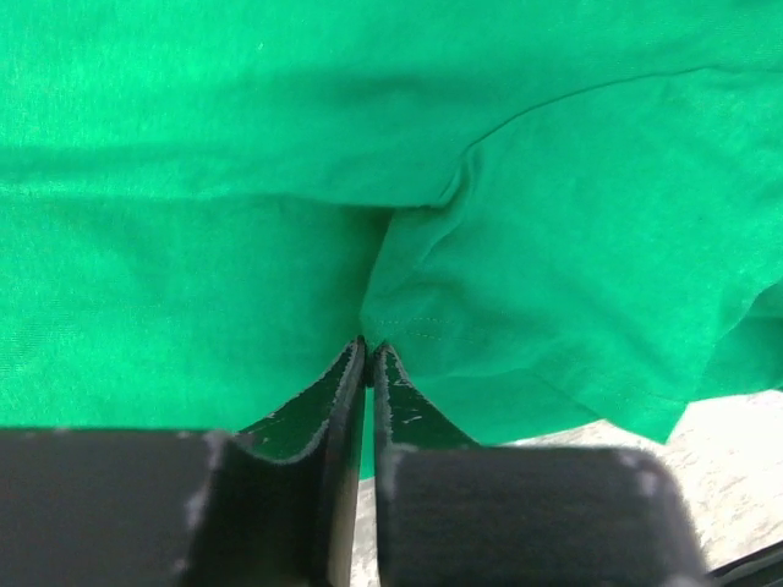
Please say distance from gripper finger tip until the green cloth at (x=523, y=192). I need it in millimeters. 76 millimeters.
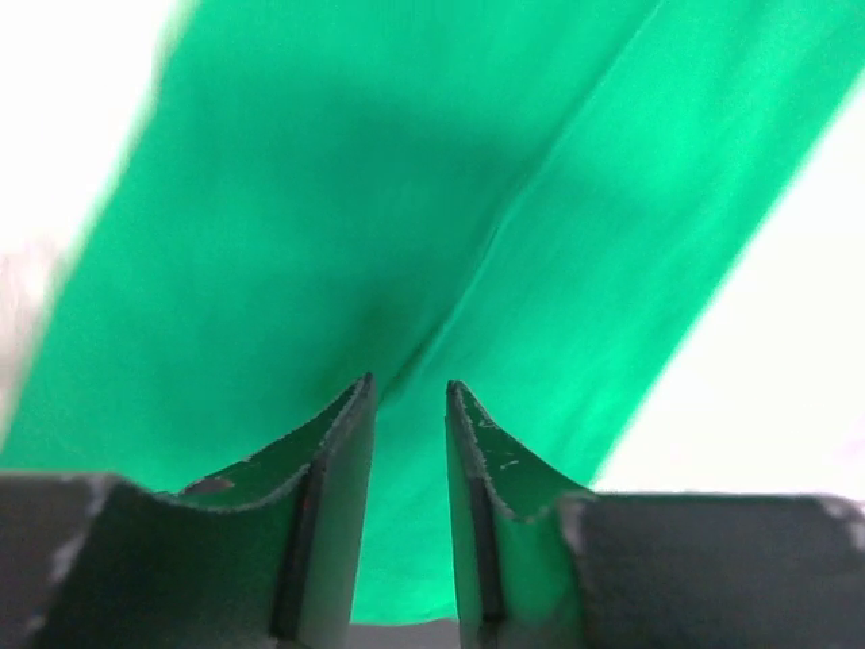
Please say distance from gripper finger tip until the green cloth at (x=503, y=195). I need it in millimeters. 73 millimeters.
